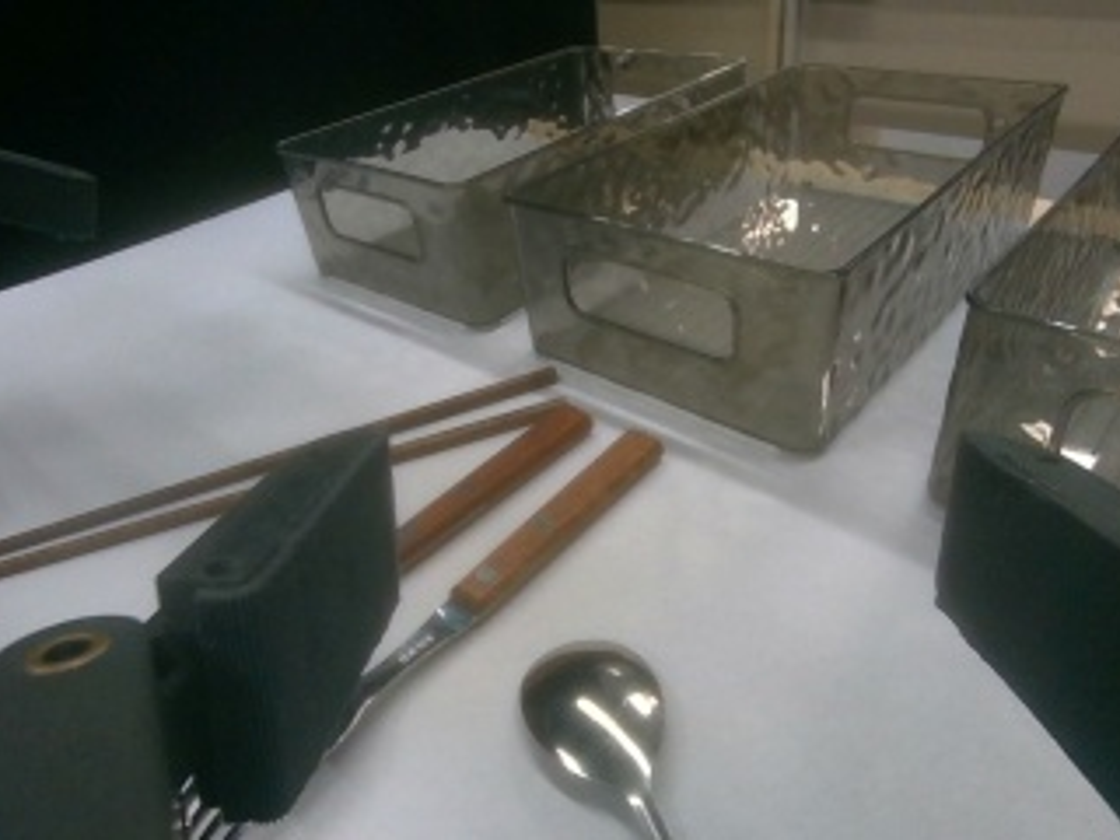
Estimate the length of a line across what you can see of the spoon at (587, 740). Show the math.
Physical size ≈ 3.2 cm
Edge pixels: (538, 742), (660, 739)
Size in the image = √((660 - 538)² + (742 - 739)²) = 122 px
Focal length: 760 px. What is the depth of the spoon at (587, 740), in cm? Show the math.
Depth = focal length × physical size / size in the image = 760 × 3.2 / 122 = 19.9 cm
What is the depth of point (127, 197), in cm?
60.4
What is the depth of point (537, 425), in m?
0.301
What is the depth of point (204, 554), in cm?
7.2
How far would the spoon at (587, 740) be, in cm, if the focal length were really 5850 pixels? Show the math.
Depth = focal length × physical size / size in the image = 5850 × 3.2 / 122 = 153.4 cm
